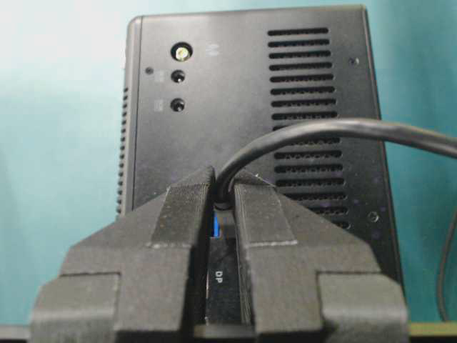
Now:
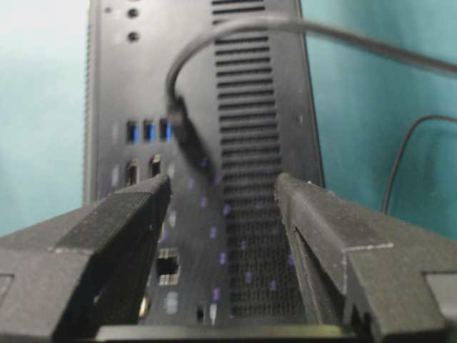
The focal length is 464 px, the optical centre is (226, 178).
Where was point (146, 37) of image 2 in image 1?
[192, 107]
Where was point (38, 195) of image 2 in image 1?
[51, 236]
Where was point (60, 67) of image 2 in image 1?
[80, 95]
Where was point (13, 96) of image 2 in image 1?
[28, 125]
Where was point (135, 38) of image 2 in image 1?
[180, 105]
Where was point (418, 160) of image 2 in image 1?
out of view
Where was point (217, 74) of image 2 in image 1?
[275, 156]
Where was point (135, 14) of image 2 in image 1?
[180, 78]
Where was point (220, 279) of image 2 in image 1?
out of view
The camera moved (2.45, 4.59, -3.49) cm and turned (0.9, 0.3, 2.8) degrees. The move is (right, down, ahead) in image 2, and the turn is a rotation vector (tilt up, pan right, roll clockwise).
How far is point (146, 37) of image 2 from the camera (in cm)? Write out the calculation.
In image 1: (192, 107)
Lens distortion: small
Corrected for the turn = (192, 107) rotated by (-0.9, -0.3, -2.8) degrees = (186, 116)
Shift in y = 116 − 37 = 79 px
Pixels from centre = 116 − 178 = -62 px
Depth = (focal length × move down − pixels from centre × move ahead) / shift = (464 × 4.59 − (-62) × (-3.49)) / 79 = (2129.76 − 216.38) / 79 = 1913.38 / 79 = 24.2 cm
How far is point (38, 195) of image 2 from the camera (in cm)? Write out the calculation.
In image 1: (51, 236)
Lens distortion: small
Corrected for the turn = (51, 236) rotated by (-0.9, -0.3, -2.8) degrees = (51, 252)
Shift in y = 252 − 195 = 57 px
Pixels from centre = 252 − 178 = 74 px
Depth = (focal length × move down − pixels from centre × move ahead) / shift = (464 × 4.59 − 74 × (-3.49)) / 57 = (2129.76 − (-258.26)) / 57 = 2388.02 / 57 = 41.9 cm
